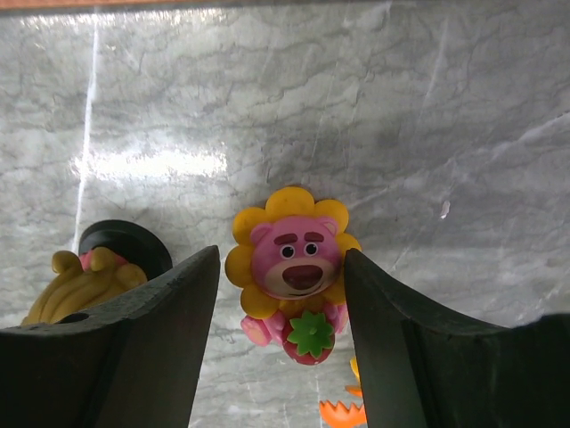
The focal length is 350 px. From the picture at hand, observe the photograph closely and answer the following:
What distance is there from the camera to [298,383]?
0.21 m

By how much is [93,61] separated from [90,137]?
3.1cm

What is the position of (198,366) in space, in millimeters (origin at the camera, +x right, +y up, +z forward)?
(-32, -53, 120)

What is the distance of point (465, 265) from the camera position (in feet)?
0.55

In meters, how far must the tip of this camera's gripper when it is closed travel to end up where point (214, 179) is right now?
0.04

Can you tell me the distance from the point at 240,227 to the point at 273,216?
0.047 feet

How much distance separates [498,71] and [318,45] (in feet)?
0.22

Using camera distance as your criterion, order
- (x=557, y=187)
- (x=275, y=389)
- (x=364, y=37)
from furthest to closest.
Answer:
(x=275, y=389) → (x=557, y=187) → (x=364, y=37)

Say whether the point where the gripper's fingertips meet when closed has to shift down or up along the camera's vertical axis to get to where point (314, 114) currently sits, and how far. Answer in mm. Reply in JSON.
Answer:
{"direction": "up", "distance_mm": 57}

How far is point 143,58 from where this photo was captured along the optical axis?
0.427 ft

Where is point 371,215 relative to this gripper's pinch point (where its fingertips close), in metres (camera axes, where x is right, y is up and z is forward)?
(0.041, 0.017, 0.007)

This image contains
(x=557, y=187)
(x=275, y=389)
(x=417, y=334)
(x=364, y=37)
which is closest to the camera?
(x=417, y=334)

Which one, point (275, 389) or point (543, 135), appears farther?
point (275, 389)

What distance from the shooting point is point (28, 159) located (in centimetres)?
15.2

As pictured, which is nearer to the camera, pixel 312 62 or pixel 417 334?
pixel 417 334

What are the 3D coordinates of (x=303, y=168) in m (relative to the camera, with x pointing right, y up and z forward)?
(0.005, 0.018, 0.148)

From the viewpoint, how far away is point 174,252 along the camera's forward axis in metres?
0.17

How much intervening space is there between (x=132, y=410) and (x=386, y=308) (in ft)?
0.20

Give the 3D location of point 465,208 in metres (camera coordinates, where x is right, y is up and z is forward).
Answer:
(0.076, 0.002, 0.153)

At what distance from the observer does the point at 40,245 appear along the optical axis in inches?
6.85

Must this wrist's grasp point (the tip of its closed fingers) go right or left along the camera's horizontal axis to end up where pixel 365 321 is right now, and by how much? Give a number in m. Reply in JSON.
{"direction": "right", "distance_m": 0.027}

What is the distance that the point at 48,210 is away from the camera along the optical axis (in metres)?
0.16

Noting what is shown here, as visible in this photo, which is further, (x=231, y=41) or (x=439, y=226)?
(x=439, y=226)

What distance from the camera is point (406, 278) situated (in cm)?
17.2

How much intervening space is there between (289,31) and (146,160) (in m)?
0.08

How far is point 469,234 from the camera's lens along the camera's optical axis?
0.520 ft

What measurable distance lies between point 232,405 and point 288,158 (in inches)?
6.81
